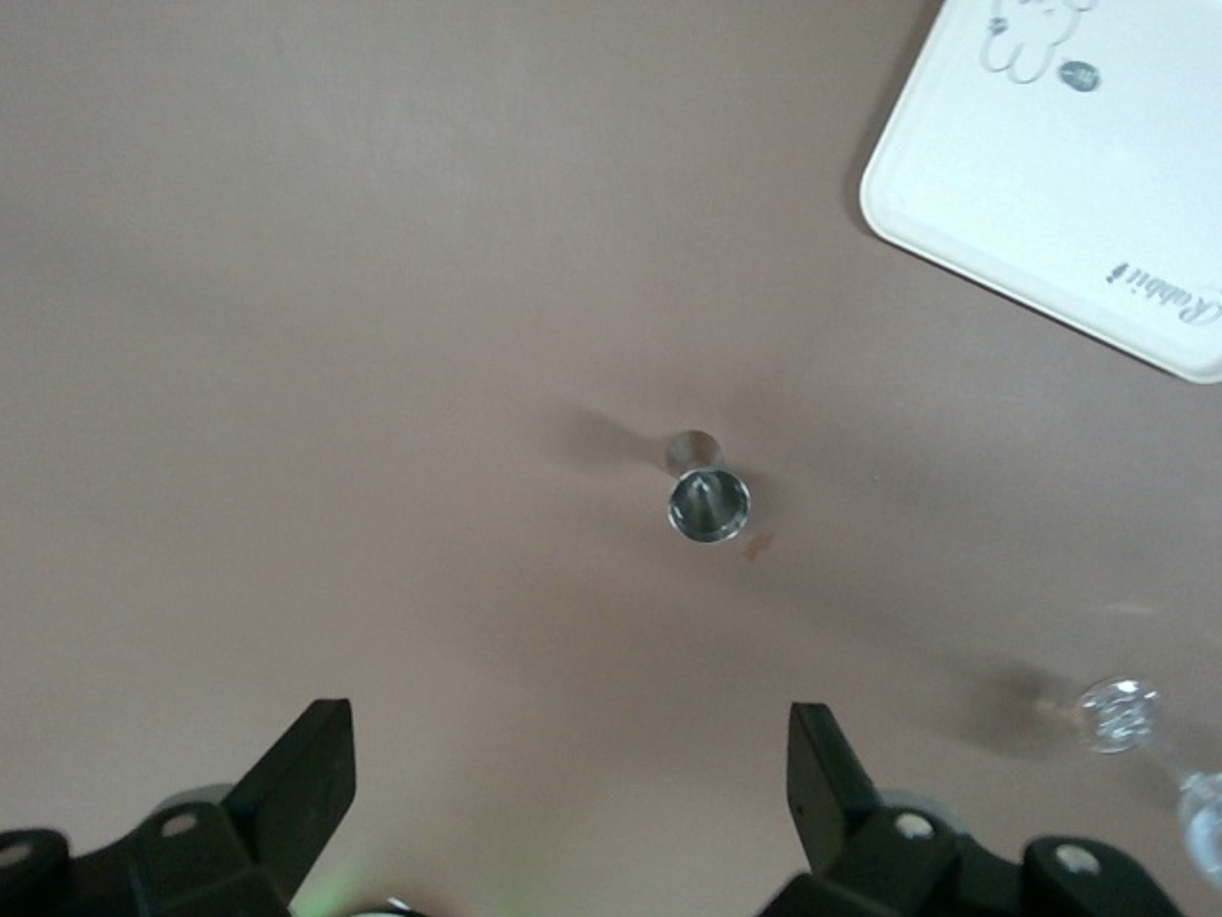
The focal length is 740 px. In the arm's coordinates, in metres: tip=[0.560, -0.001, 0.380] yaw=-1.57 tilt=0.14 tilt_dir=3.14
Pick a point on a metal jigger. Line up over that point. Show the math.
Metal jigger: at (711, 497)
Where the gripper would land: (602, 431)
Offset right in the picture ≈ 0.065 m
Offset up in the picture ≈ -0.020 m
Picture right, in the arm's axes = (cos(yaw), sin(yaw)) = (cos(-1.57), sin(-1.57)) = (0.001, -1.000)
Picture up, in the arm's axes = (-sin(yaw), cos(yaw)) = (1.000, 0.001)
Move = offset right × picture right + offset up × picture up = 0.065 × (0.001, -1.000) + (-0.020) × (1.000, 0.001) = (-0.020, -0.065) m
Goal = tip + move = (0.560, -0.001) + (-0.020, -0.065) = (0.540, -0.066) m
Length of the move = √((-0.020)² + (-0.065)²) = 0.068 m
Already lined up (within 0.02 m)? 0.068 ≥ 0.02, so no
